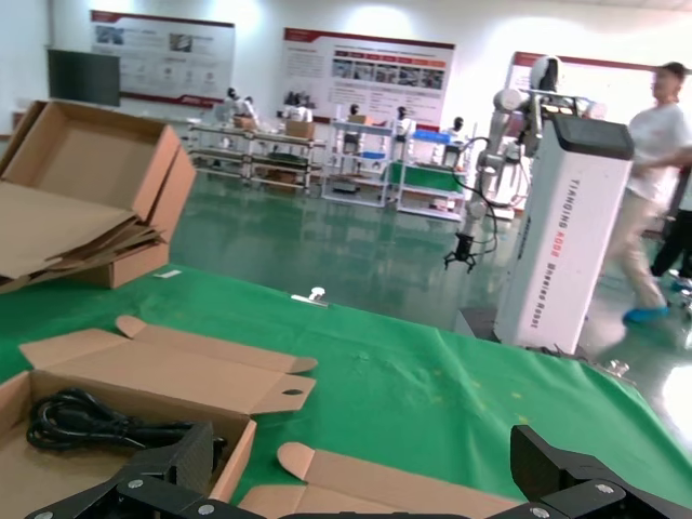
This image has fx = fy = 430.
> For this image, determine the depth of the point at (120, 103). Tell me briefly.
The depth of the point at (120, 103) is 6.5 m.
> For this image, is the camera closer to the point at (168, 354) or not, when compared with the point at (424, 32)? Return a boolean.
true
> Let me check the distance from the point at (424, 32) to the point at (348, 35). Tell me briefly.
A string stretched from the point at (424, 32) to the point at (348, 35) would measure 1.0 m.
> What's the range from the camera to the point at (371, 481)? Tell me briefly.
Measured from the camera, the point at (371, 481) is 0.4 m away.
> Depth of the point at (332, 276) from the viewer? Tell me briefly.
In this image, the depth of the point at (332, 276) is roughly 3.2 m.
